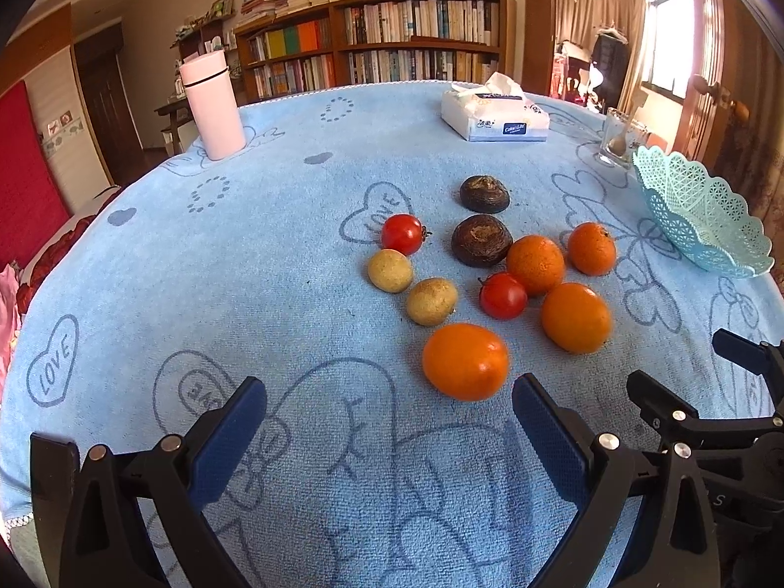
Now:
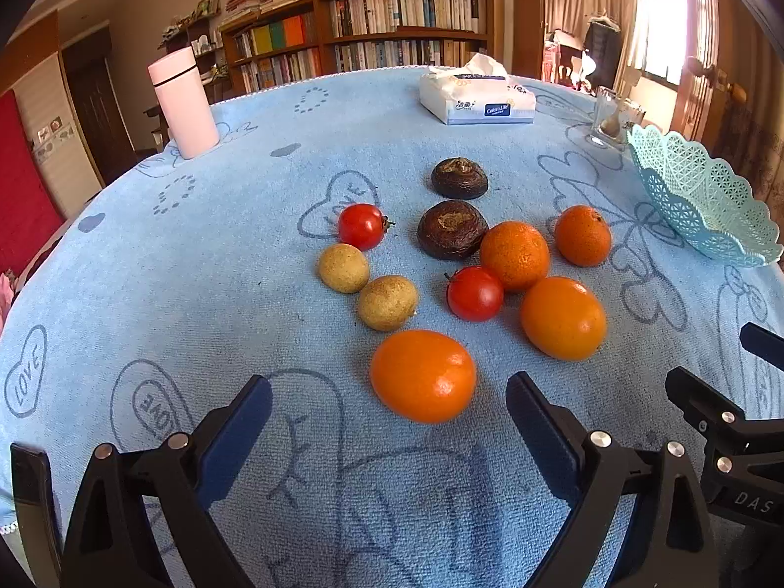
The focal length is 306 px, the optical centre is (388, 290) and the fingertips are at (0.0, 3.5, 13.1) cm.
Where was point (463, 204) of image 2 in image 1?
[491, 218]
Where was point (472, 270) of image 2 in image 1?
[502, 275]
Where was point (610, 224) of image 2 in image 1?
[615, 238]
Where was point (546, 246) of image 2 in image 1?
[561, 257]
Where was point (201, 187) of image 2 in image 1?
[236, 189]
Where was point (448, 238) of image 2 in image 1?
[480, 247]
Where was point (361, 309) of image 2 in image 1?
[410, 306]
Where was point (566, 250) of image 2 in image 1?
[577, 261]
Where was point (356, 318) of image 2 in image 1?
[402, 315]
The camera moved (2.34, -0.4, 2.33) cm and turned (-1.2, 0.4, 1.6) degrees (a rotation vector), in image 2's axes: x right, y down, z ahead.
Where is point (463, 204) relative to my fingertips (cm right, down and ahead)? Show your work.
In image 1: (491, 218)
Lens distortion: too large to triangulate
Depth ≈ 17.5 cm
Right of the camera ≈ 4.5 cm
Down from the camera ≈ -5.2 cm
Offset = (right, down, depth) − fingertips = (4.5, -5.2, 17.5) − (0.0, 3.5, 13.1) = (4.5, -8.7, 4.4) cm
Between the fingers? no
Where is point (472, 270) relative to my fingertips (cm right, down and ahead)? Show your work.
In image 1: (502, 275)
Lens distortion: too large to triangulate
Depth ≈ 14.4 cm
Right of the camera ≈ 4.1 cm
Down from the camera ≈ -1.0 cm
Offset = (right, down, depth) − fingertips = (4.1, -1.0, 14.4) − (0.0, 3.5, 13.1) = (4.1, -4.5, 1.3) cm
Between the fingers? no
